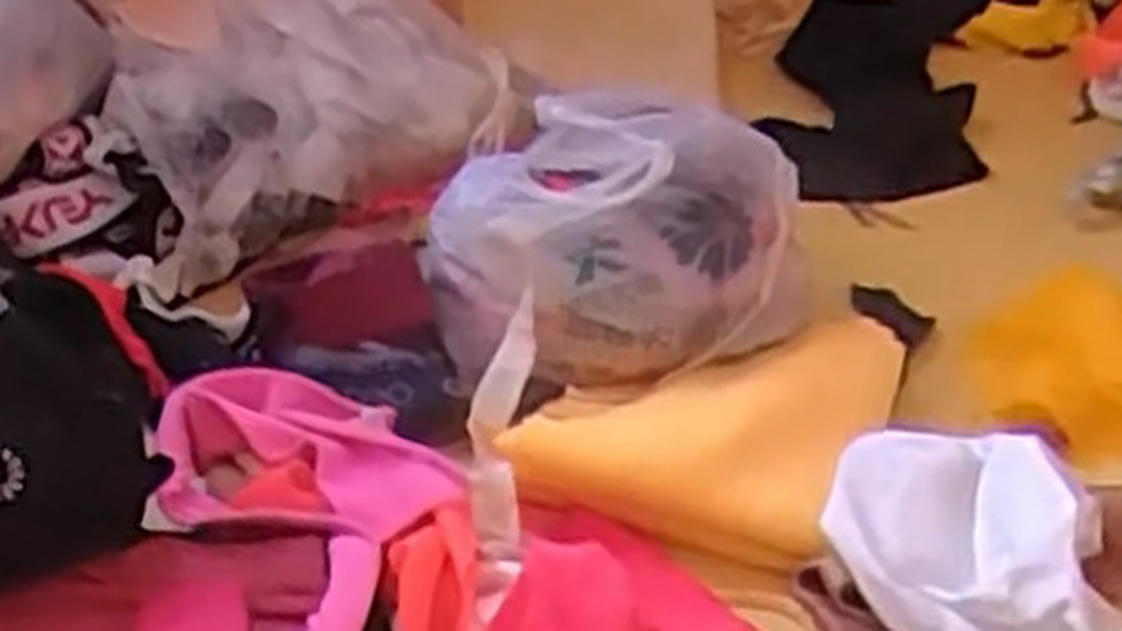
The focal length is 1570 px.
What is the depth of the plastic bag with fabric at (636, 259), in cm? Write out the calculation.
Endpoints: (422, 266), (804, 266)
Actual size ≈ 22.7 cm
Apparent size = 804 − 422 = 382 px
Depth = focal length × actual size ÷ apparent size = 1570 × 22.7 ÷ 382 = 93.3 cm
